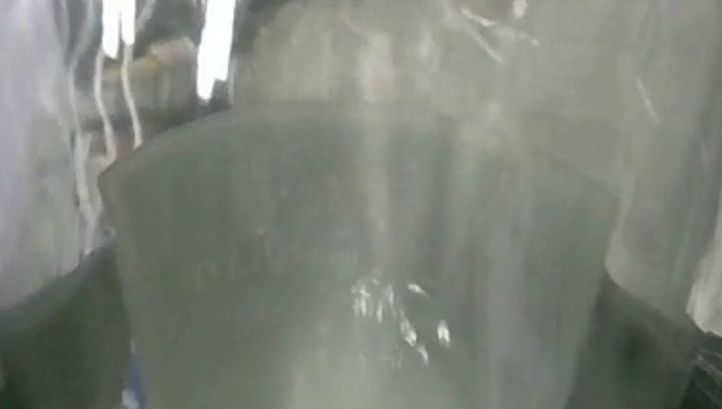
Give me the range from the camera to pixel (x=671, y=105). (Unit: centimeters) 22.0 cm
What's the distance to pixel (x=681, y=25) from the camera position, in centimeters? 21.9 cm
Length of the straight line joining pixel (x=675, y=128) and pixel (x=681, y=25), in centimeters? 2.8 cm
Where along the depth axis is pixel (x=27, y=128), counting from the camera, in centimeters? 25.1 cm
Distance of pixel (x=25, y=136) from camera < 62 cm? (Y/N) Y
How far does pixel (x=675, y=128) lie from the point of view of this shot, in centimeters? 22.0 cm
